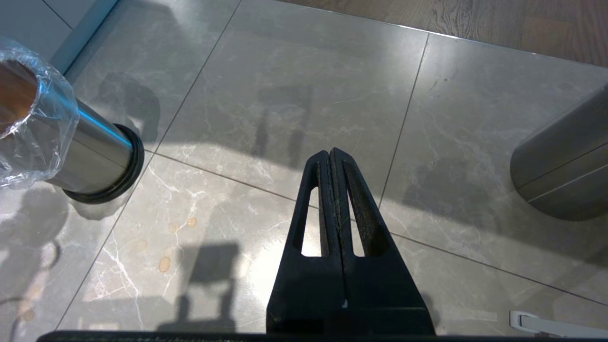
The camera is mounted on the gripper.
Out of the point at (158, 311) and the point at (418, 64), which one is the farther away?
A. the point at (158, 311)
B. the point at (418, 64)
B. the point at (418, 64)
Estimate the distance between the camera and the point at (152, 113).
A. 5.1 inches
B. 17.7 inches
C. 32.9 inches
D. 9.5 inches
C. 32.9 inches
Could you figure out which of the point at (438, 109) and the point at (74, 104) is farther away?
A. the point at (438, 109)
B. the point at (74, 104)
A. the point at (438, 109)
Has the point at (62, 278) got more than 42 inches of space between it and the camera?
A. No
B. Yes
A. No
